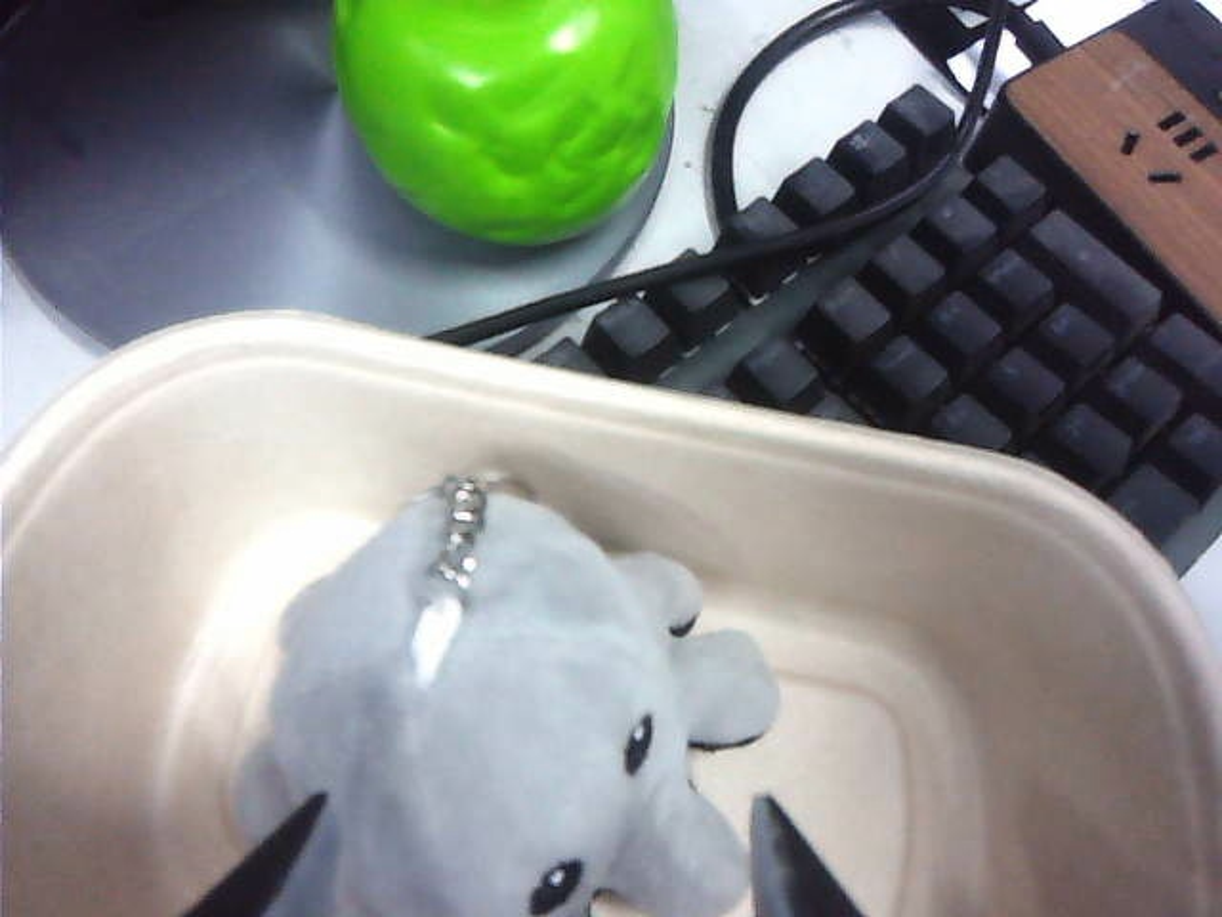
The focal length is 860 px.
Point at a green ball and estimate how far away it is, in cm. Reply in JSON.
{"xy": [506, 106], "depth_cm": 18.1}
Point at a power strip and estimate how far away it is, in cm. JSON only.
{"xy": [1127, 134], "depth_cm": 23.9}
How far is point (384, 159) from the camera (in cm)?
20.2
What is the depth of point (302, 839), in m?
0.086
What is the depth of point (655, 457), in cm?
14.6
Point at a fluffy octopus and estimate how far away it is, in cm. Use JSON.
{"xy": [497, 707], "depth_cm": 10.6}
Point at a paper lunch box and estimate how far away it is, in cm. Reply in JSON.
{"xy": [762, 419], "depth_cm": 13.8}
